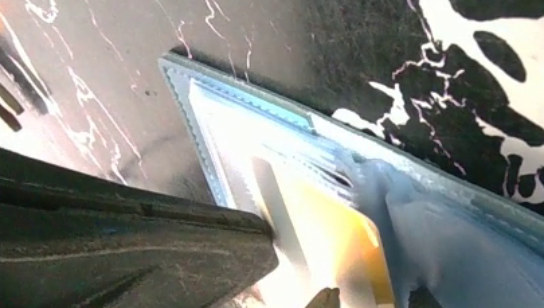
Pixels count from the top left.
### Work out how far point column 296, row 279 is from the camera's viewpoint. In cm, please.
The camera is 17.6 cm from point column 296, row 279.

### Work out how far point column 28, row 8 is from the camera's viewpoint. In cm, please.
The camera is 23.1 cm from point column 28, row 8.

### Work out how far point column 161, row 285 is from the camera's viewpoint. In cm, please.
The camera is 15.2 cm from point column 161, row 285.

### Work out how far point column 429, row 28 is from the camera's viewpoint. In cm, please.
The camera is 9.3 cm from point column 429, row 28.

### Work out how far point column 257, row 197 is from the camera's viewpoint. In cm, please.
The camera is 16.9 cm from point column 257, row 197.

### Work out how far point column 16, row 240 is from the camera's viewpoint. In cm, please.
The camera is 12.1 cm from point column 16, row 240.

